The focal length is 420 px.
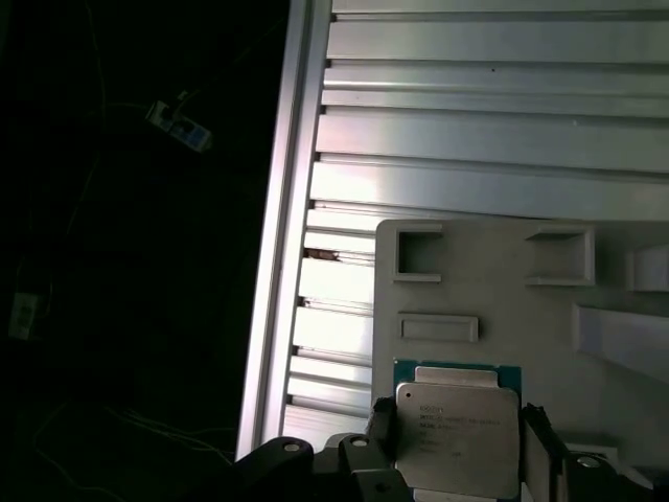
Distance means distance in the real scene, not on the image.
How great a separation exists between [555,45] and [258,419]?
36.6 centimetres

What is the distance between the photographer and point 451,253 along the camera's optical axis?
0.996ft

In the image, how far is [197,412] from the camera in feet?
3.68

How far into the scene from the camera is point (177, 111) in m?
1.18

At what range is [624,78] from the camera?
29.6 cm

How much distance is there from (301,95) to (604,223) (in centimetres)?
24.8

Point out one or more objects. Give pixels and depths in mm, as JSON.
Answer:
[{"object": "small pale connector", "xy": [180, 123], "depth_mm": 1174}, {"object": "floor", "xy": [125, 261], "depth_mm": 1184}]

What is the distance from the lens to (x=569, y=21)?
1.004ft

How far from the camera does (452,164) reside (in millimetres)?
316

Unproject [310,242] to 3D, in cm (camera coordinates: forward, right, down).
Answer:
(33.3, -1.7, -1.3)

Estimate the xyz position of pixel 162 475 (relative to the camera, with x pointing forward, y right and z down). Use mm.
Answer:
(1130, -469, 596)

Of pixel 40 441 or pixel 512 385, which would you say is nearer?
pixel 512 385

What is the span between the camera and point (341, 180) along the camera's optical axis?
33.2 centimetres

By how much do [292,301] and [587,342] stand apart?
0.680 feet

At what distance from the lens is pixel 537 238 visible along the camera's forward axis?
11.25 inches

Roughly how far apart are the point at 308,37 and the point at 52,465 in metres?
1.41

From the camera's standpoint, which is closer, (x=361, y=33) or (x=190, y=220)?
(x=361, y=33)

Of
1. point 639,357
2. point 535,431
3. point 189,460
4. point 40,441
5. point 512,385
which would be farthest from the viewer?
point 40,441
